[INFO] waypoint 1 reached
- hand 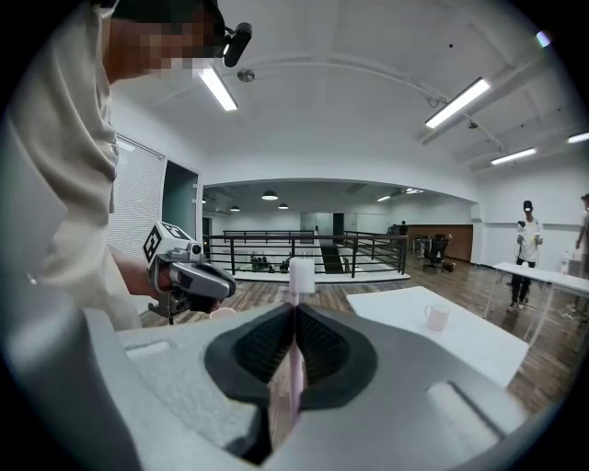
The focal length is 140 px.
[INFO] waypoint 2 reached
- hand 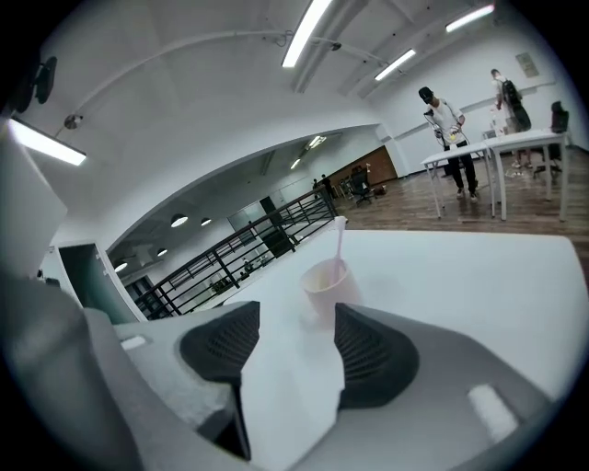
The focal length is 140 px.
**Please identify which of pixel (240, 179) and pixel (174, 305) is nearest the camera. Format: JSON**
{"value": "pixel (174, 305)"}

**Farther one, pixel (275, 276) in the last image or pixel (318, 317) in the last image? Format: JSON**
{"value": "pixel (275, 276) in the last image"}

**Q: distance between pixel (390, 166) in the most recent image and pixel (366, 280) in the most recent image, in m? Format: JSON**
{"value_m": 5.71}

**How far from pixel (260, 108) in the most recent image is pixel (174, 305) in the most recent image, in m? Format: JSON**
{"value_m": 4.15}

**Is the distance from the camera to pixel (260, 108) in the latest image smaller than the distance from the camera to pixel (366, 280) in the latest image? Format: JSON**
{"value": false}

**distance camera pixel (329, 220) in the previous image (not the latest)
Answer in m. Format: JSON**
{"value_m": 6.78}

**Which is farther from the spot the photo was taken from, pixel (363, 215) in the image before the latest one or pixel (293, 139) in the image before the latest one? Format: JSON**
{"value": "pixel (363, 215) in the image before the latest one"}

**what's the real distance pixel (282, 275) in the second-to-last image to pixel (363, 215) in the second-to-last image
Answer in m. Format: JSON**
{"value_m": 5.21}

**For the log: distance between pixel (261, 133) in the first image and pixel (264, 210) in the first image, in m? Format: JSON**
{"value_m": 4.47}

